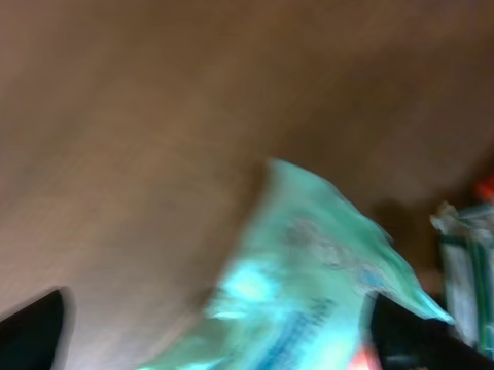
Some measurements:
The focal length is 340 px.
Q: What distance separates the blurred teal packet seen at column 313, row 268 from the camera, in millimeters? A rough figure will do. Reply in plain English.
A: About 162 mm from the camera.
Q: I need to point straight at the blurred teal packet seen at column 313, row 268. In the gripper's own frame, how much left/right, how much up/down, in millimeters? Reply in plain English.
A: Move 46 mm to the right and 34 mm down.
